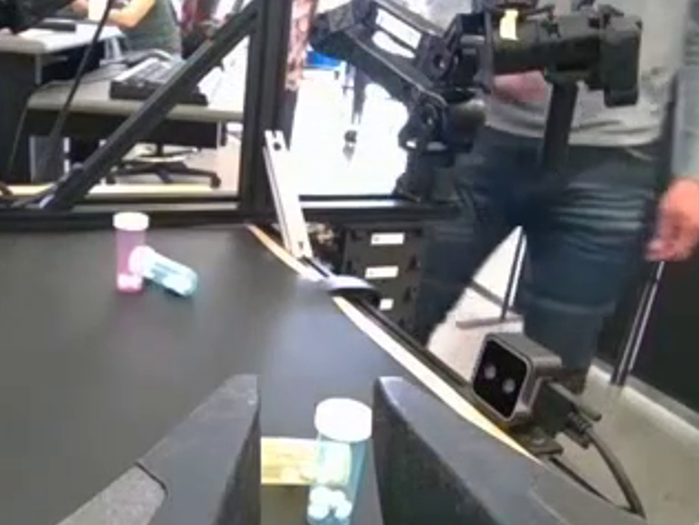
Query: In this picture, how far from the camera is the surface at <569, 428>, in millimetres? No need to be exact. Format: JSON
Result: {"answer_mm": 452}
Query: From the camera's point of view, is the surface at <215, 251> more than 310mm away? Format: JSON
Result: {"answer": true}
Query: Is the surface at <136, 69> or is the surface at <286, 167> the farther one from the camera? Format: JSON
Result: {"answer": "surface at <136, 69>"}
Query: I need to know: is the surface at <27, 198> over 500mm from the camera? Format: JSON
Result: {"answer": true}
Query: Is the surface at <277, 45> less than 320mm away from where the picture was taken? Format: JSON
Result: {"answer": false}
